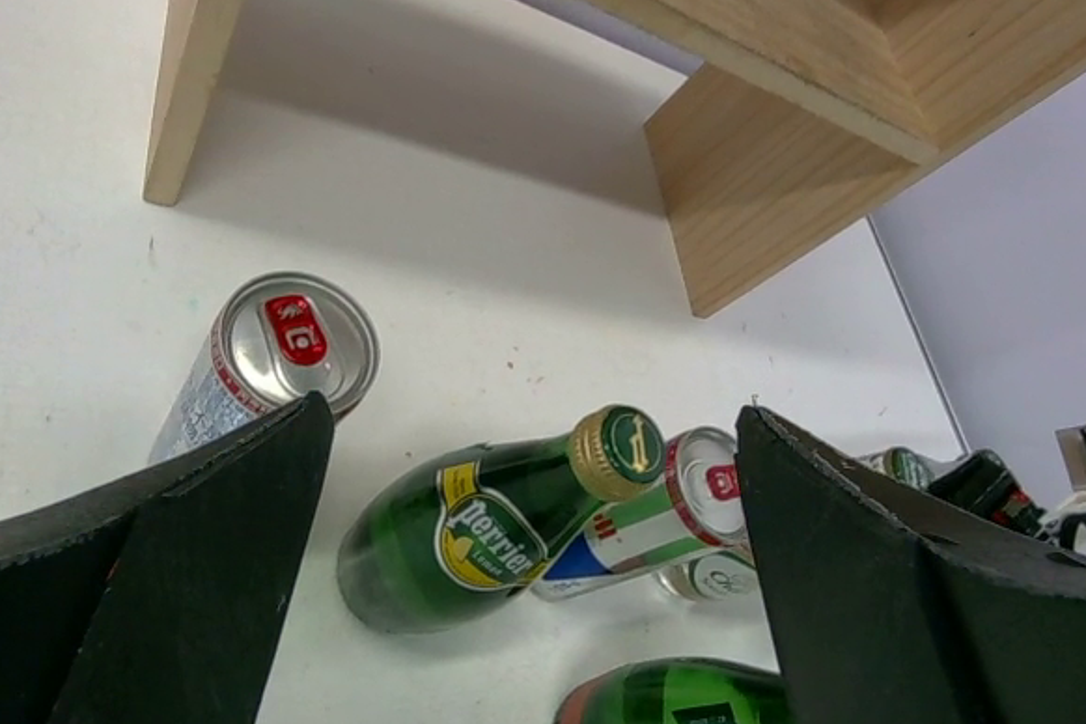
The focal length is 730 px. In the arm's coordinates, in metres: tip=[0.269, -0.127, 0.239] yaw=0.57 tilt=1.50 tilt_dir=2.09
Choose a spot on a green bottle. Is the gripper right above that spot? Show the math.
Green bottle: pixel (456, 536)
Spot straight below the gripper: (241, 623)
Error right in the image ≈ 0.043 m
Error up in the image ≈ 0.017 m
Image right, in the arm's axes = (cos(yaw), sin(yaw)) = (cos(0.57), sin(0.57)) = (0.842, 0.540)
Image up, in the arm's axes = (-sin(yaw), cos(yaw)) = (-0.540, 0.842)
Move = error right × image right + error up × image up = 0.043 × (0.842, 0.540) + 0.017 × (-0.540, 0.842) = (0.027, 0.038) m
Target = tip + move = (0.269, -0.127) + (0.027, 0.038) = (0.296, -0.089) m
Distance to move = √(0.027² + 0.038²) = 0.047 m
Lined up (within 0.02 m)? 0.047 ≥ 0.02, so no
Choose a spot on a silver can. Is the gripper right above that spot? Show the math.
Silver can: pixel (290, 336)
Spot straight below the gripper: (241, 623)
Error right in the image ≈ -0.033 m (measured parallel to the ground, though from here the point appears right of the landing spot)
Error up in the image ≈ 0.057 m
Image right, in the arm's axes = (cos(yaw), sin(yaw)) = (cos(0.57), sin(0.57)) = (0.842, 0.540)
Image up, in the arm's axes = (-sin(yaw), cos(yaw)) = (-0.540, 0.842)
Move = error right × image right + error up × image up = -0.033 × (0.842, 0.540) + 0.057 × (-0.540, 0.842) = (-0.059, 0.030) m
Target = tip + move = (0.269, -0.127) + (-0.059, 0.030) = (0.210, -0.097) m
Distance to move = √((-0.059)² + 0.030²) = 0.066 m
Lined up (within 0.02 m)? 0.066 ≥ 0.02, so no
